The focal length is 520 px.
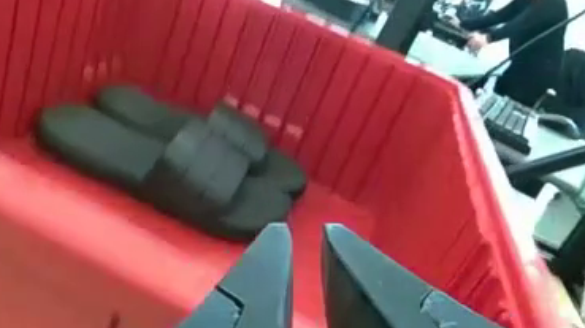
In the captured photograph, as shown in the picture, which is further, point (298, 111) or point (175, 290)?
point (298, 111)

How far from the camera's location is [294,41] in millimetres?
643

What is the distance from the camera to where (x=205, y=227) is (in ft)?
1.641

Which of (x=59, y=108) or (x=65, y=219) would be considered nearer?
(x=65, y=219)

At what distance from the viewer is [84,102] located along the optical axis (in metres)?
0.617

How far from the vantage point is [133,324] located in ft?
0.459

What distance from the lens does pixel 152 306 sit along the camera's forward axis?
0.135m

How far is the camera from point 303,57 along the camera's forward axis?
2.126 feet

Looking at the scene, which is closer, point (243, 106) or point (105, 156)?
point (105, 156)

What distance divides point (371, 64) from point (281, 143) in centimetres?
15.7

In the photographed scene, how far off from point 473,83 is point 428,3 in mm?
683

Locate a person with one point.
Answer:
[527,11]

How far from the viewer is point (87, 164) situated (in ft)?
1.651

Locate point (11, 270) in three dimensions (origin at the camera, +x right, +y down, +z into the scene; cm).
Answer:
(-8.9, 3.4, 15.7)

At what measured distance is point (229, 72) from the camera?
66.9 centimetres

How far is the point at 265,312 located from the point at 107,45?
61.8cm

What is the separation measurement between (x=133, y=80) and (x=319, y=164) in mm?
278

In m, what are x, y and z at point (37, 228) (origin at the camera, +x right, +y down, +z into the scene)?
(-0.070, 0.018, 0.136)
